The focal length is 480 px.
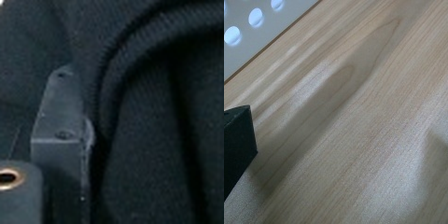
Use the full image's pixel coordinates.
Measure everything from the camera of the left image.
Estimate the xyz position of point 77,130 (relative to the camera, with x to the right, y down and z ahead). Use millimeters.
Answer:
(-5, 3, 75)

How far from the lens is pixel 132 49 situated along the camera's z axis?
7.1 cm

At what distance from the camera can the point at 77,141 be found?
0.236ft

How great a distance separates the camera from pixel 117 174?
7.2 cm

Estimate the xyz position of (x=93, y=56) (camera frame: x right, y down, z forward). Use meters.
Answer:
(-0.003, -0.009, 0.075)

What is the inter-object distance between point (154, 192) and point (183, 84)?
0.02 meters

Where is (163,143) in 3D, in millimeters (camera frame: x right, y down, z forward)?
(7, 4, 70)

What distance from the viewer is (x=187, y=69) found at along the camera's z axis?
72 millimetres

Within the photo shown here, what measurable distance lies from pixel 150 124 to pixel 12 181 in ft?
0.07

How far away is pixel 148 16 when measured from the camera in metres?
0.07

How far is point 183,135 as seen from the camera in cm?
7.2

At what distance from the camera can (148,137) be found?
0.07 m

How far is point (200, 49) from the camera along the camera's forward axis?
71 mm

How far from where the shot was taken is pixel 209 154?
2.74 inches
